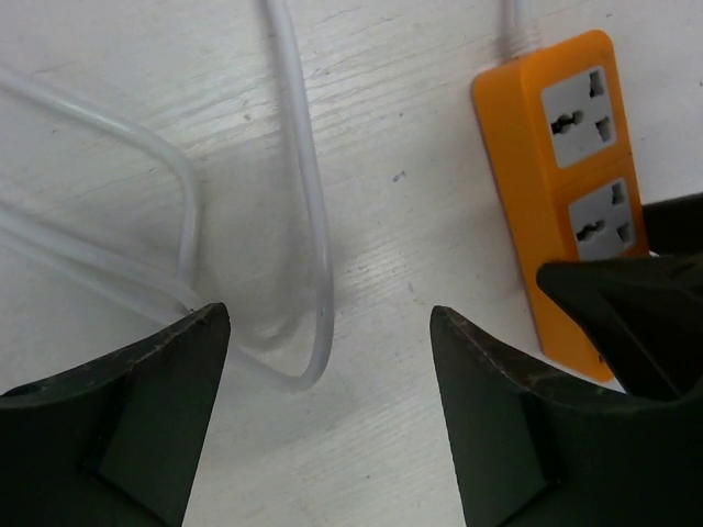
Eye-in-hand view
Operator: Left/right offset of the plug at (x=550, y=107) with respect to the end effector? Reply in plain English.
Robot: Roughly 89 millimetres right.
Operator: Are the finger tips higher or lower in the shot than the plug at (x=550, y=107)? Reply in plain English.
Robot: The finger tips are lower in the shot.
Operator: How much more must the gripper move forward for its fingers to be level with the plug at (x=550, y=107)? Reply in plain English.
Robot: Close to 79 millimetres.
